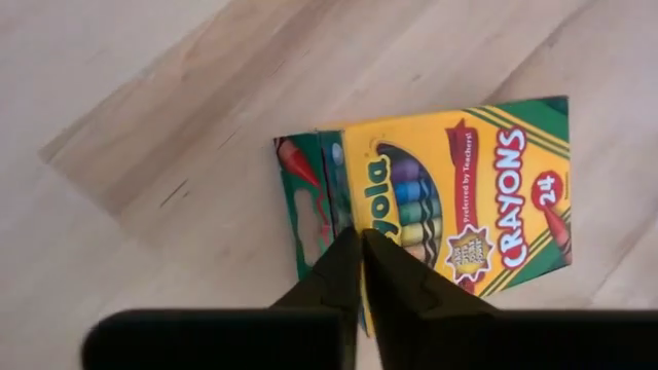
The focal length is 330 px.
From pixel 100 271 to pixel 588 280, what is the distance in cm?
23.5

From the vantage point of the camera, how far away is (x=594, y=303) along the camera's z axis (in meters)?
0.191

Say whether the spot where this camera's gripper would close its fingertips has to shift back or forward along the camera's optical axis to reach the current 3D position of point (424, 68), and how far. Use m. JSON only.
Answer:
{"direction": "forward", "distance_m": 0.025}

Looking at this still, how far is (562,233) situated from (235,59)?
5.49 inches

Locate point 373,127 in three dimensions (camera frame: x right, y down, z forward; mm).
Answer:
(13, -18, 102)

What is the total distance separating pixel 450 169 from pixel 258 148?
0.066 meters

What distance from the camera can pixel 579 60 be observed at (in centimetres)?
16.2

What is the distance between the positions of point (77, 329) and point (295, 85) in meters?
0.108

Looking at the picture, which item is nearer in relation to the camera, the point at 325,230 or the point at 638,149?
the point at 325,230

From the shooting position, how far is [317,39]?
0.119m

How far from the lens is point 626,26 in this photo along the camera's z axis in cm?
17.0

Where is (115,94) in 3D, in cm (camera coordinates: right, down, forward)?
(-6.7, -2.9, 10.2)

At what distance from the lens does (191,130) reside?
0.110 meters

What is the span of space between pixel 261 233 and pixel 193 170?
0.033 meters

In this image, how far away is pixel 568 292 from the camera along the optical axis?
18.2 cm

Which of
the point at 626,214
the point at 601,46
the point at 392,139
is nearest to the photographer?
the point at 392,139

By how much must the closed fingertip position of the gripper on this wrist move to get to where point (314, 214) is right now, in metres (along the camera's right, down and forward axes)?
(-0.016, -0.010, 0.007)

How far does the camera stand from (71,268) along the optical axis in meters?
0.104

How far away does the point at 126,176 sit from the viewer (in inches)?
4.15

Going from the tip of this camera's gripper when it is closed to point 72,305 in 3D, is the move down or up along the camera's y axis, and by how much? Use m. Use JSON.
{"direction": "down", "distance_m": 0.019}

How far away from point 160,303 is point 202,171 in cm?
4.8

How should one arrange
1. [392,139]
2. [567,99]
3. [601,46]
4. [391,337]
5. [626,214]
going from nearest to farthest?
[391,337], [392,139], [567,99], [601,46], [626,214]

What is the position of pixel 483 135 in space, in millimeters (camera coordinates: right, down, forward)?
(52, -18, 114)

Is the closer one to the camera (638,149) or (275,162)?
(275,162)

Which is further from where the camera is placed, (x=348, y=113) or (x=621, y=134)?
(x=621, y=134)

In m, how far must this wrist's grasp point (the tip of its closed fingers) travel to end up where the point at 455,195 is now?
0.036

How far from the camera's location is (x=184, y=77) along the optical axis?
0.352ft
